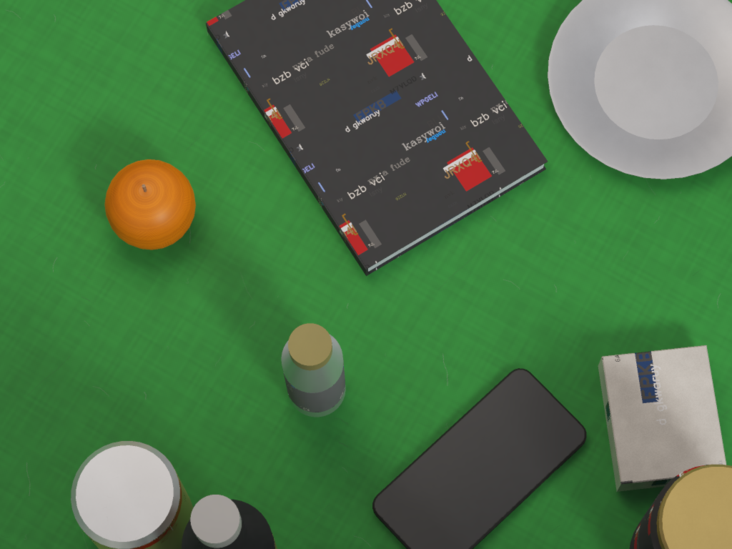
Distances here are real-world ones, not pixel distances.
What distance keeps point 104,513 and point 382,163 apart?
35.3 cm

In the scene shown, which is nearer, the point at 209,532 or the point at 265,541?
the point at 209,532

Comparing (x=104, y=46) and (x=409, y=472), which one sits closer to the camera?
(x=409, y=472)

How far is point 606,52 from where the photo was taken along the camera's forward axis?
1523mm

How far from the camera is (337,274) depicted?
4.841 ft

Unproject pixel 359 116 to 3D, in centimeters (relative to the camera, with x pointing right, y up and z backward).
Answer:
(-0.5, 12.1, -149.5)

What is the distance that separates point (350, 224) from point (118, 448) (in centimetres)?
26.4

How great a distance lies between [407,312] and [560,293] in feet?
0.379

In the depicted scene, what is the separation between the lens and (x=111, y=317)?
1468 millimetres

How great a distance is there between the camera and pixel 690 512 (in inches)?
50.01

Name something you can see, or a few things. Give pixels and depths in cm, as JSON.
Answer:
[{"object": "bottle", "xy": [314, 370], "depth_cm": 134.2}, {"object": "box", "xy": [660, 415], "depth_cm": 141.0}]

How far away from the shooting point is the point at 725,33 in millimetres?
1518

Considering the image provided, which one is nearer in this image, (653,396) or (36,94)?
(653,396)

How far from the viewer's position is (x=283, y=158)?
150.4 centimetres

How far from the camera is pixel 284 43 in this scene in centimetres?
151.4

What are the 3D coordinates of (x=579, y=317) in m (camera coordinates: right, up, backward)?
(0.160, -0.032, -1.463)

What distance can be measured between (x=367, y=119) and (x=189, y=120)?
140 mm

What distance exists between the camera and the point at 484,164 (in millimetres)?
1482
